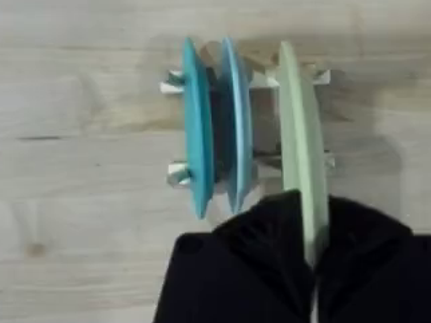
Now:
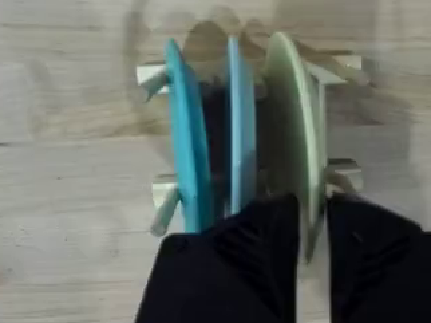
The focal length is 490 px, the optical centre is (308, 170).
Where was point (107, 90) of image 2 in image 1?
[137, 95]
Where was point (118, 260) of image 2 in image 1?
[140, 235]
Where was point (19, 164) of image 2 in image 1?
[67, 153]
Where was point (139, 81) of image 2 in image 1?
[162, 87]
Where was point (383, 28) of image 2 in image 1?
[347, 46]
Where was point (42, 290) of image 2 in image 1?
[76, 260]
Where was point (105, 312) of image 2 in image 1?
[127, 282]
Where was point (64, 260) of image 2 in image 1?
[96, 234]
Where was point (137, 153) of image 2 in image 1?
[158, 145]
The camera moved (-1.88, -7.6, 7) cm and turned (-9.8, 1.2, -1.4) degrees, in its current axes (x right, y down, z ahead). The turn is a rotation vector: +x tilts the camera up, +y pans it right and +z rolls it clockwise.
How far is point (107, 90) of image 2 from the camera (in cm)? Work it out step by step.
Match in image 1: (137, 95)
Lens distortion: small
Without the rotation = (137, 95) rotated by (9.8, -1.2, 1.4) degrees = (121, 0)
Shift in y = 0 − 90 = -90 px
Pixels from centre = 0 − 170 = -170 px
Depth = (focal length × move down − pixels from centre × move ahead) ÷ shift = (490 × (-7.6) − (-170) × 7) ÷ (-90) = (-3724 − (-1190)) ÷ (-90) = -2534 ÷ (-90) = 28.2 cm
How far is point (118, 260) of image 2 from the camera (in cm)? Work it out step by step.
Match in image 1: (140, 235)
Lens distortion: small
Without the rotation = (140, 235) rotated by (9.8, -1.2, 1.4) degrees = (129, 147)
Shift in y = 147 − 260 = -113 px
Pixels from centre = 147 − 170 = -23 px
Depth = (focal length × move down − pixels from centre × move ahead) ÷ shift = (490 × (-7.6) − (-23) × 7) ÷ (-113) = (-3724 − (-161)) ÷ (-113) = -3563 ÷ (-113) = 31.5 cm
